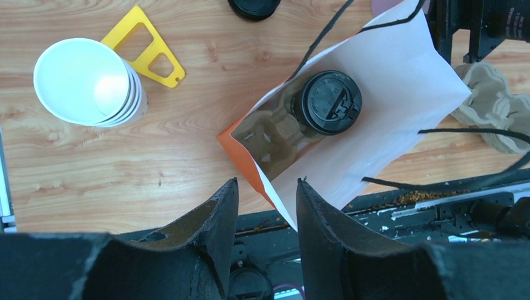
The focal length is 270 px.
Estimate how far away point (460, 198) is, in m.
0.58
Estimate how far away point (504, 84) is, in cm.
49.8
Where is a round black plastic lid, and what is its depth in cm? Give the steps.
Location: (328, 99)
Edges: (313, 129), (345, 73)
Size in the image = sqrt((345 - 313)^2 + (129 - 73)^2) = 64 px
True size: about 8.7 cm
Depth = focal length * true size / size in the image = 270 * 8.7 / 64 = 36.7 cm
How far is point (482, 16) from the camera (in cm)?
26.5
